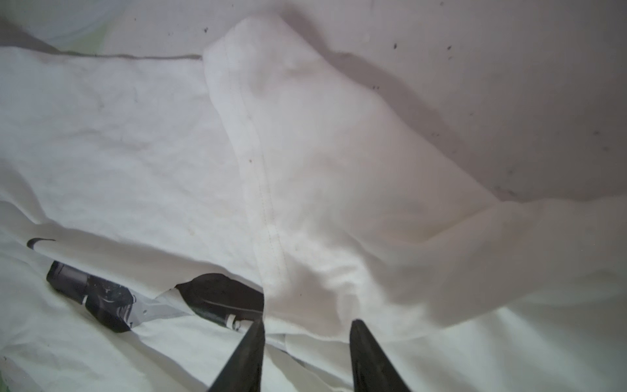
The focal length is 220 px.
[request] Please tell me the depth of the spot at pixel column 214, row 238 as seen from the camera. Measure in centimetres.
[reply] 15.8 centimetres or so.
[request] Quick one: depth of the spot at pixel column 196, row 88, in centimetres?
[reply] Roughly 14.9 centimetres.
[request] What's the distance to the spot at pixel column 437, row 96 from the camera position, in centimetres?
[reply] 11.4 centimetres.
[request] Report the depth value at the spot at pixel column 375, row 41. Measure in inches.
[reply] It's about 4.7 inches away.
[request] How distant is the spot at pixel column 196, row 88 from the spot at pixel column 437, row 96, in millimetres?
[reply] They're about 148 millimetres apart.
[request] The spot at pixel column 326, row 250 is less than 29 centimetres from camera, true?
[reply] Yes
